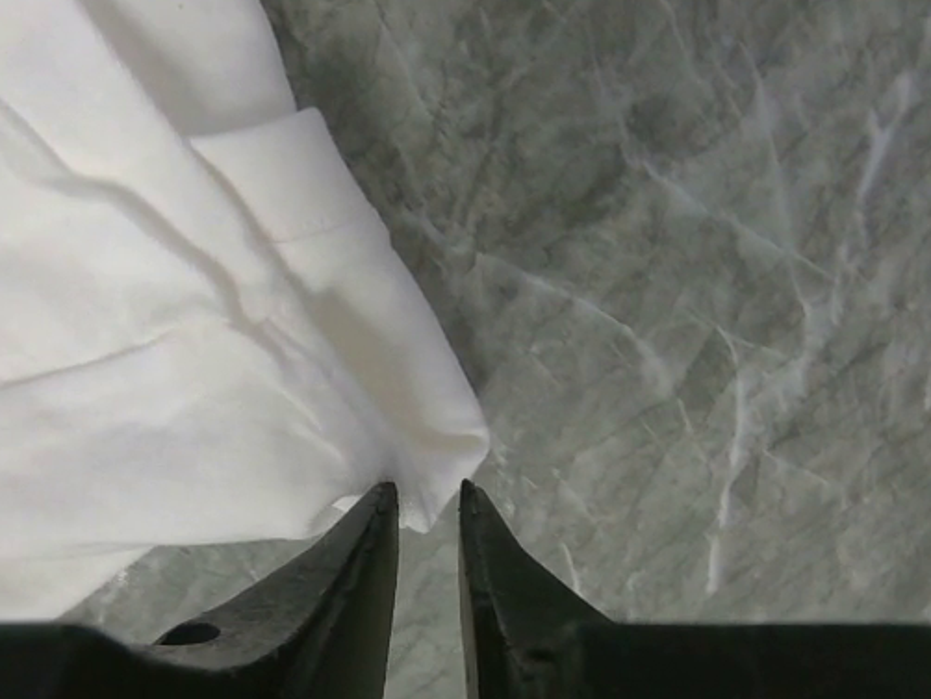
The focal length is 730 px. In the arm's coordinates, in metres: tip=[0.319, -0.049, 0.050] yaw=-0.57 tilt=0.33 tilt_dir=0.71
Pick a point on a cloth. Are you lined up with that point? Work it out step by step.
Cloth: pixel (138, 325)
Where the gripper would land: (422, 460)
Offset right in the picture: about -0.057 m
Offset up in the picture: about 0.031 m
Picture right, in the arm's axes = (cos(yaw), sin(yaw)) = (cos(-0.57), sin(-0.57)) = (0.842, -0.540)
Picture up, in the arm's axes = (-sin(yaw), cos(yaw)) = (0.540, 0.842)
Move = offset right * picture right + offset up * picture up = -0.057 * (0.842, -0.540) + 0.031 * (0.540, 0.842) = (-0.031, 0.057) m
Goal = tip + move = (0.319, -0.049) + (-0.031, 0.057) = (0.288, 0.008) m
Distance to move = sqrt((-0.031)^2 + 0.057^2) = 0.065 m
Lined up (within 0.02 m)? 0.065 >= 0.02, so no
